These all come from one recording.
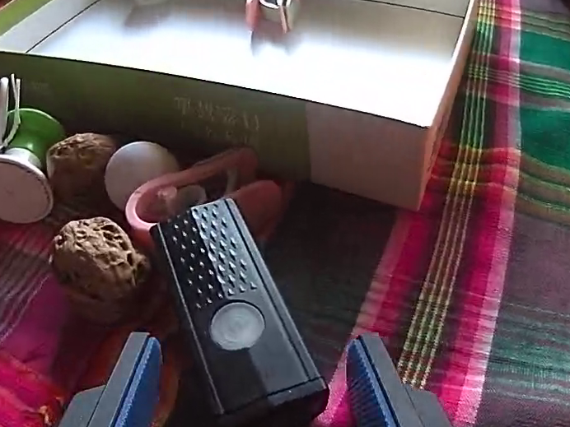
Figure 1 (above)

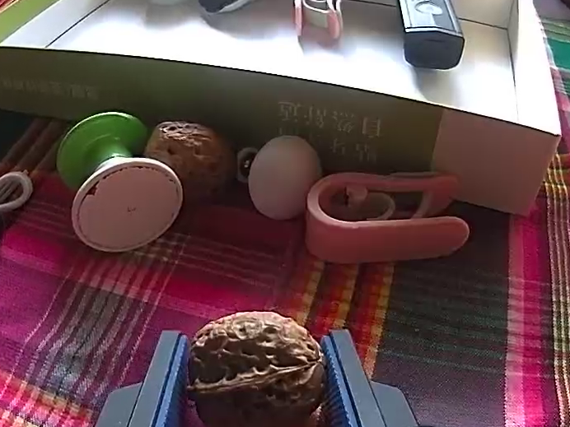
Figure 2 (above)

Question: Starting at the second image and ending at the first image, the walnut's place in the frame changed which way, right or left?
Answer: left

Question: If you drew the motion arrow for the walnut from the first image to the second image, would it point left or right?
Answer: right

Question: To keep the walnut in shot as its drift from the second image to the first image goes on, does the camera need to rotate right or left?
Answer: left

